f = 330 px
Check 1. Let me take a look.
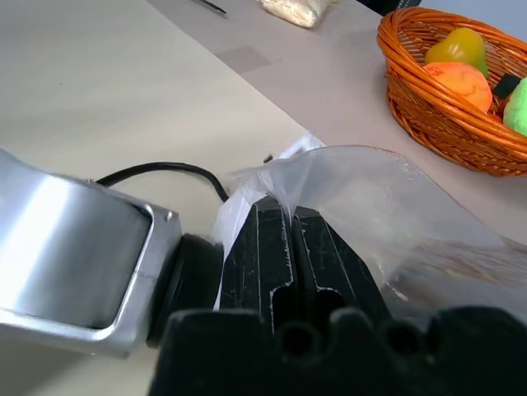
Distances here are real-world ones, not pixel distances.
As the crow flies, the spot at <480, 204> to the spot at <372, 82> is 7.5 inches.
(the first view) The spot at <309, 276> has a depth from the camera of 2.7 inches.
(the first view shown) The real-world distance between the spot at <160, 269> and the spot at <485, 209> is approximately 11.8 inches.
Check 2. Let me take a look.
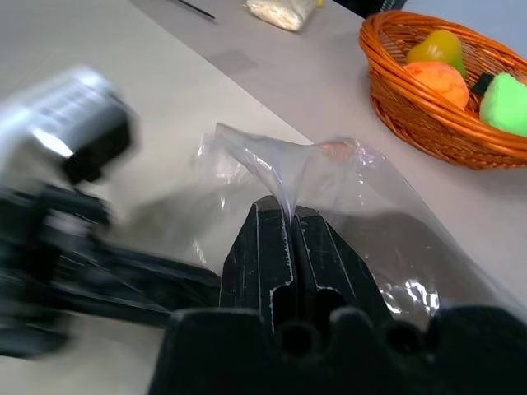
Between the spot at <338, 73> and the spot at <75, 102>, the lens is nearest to the spot at <75, 102>.
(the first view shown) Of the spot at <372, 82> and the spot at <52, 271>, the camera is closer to the spot at <52, 271>.
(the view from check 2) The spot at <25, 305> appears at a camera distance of 3.9 inches.
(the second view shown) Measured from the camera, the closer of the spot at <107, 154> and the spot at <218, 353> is the spot at <218, 353>.
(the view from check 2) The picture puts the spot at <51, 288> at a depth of 4.1 inches.
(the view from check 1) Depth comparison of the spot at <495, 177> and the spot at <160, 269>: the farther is the spot at <495, 177>.
